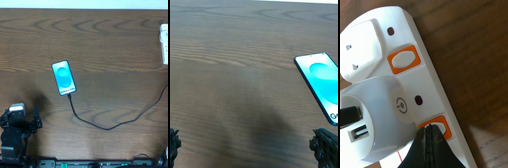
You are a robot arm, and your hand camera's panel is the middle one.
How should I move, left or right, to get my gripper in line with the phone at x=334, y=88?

I'd say right.

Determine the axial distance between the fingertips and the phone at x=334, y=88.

About 16 cm along the axis.

